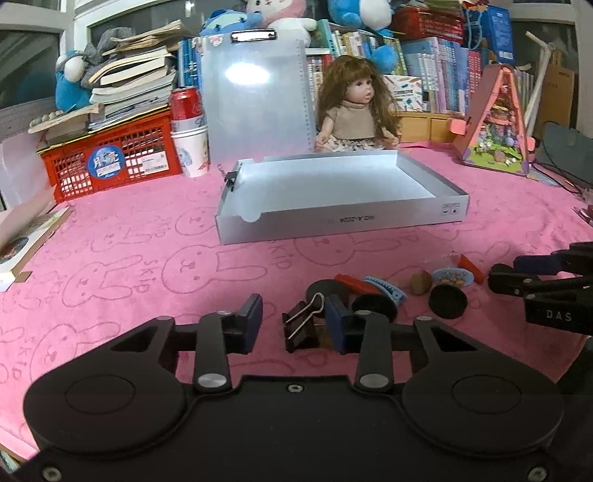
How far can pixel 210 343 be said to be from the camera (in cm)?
7.6

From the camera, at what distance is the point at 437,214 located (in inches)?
11.64

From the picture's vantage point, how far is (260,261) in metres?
0.266

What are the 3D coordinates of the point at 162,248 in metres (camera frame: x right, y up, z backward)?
(-0.155, -0.017, -0.296)

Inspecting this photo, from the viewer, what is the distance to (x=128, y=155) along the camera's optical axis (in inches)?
20.56

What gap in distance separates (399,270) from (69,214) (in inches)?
22.76

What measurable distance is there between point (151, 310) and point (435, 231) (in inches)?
12.01

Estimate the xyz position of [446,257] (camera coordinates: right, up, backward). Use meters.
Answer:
(0.153, -0.024, -0.250)

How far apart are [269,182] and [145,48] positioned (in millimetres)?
417

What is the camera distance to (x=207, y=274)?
251 millimetres

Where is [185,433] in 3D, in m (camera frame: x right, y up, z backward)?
(-0.022, -0.040, -0.041)

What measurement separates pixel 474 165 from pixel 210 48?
24.59 inches

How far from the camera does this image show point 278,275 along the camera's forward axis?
246 millimetres

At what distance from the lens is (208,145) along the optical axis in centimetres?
52.6

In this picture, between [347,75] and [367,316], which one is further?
[347,75]

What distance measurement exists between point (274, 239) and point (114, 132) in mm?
477

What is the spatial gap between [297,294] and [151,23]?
88.7cm

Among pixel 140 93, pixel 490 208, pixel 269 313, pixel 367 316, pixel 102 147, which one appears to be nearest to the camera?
pixel 367 316

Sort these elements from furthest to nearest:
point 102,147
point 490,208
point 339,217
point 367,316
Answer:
point 102,147, point 490,208, point 339,217, point 367,316

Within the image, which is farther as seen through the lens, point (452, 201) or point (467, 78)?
point (467, 78)

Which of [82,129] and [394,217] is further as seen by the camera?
[82,129]

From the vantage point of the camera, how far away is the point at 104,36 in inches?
17.10

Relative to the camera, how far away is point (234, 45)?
48.1 cm
